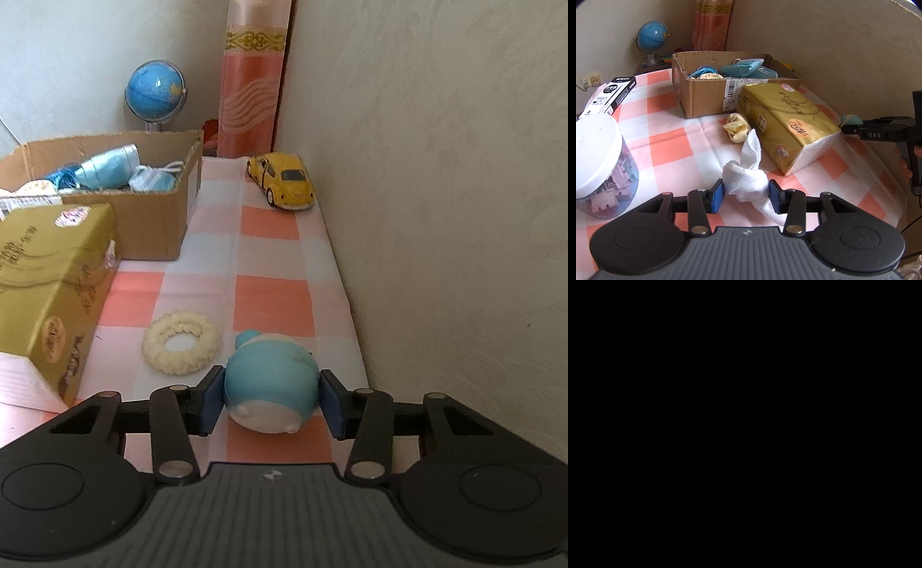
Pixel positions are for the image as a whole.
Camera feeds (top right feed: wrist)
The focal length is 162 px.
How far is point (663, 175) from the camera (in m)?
0.170
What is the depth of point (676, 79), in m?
0.251
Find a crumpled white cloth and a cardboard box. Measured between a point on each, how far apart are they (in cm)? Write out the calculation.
Crumpled white cloth: at (746, 172), depth ≈ 12.6 cm
Cardboard box: at (706, 97), depth ≈ 22.2 cm
Offset in the image plane ≈ 10.9 cm
Depth offset = 22.2 - 12.6 = 9.6 cm
Total distance = √(offset in the image plane² + depth offset²) = √(10.9² + 9.6²) = 14.5 cm
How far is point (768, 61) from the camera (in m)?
0.356
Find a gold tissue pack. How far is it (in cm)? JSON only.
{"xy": [788, 123], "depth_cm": 18.1}
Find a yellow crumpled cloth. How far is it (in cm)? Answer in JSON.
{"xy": [737, 130], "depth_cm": 19.9}
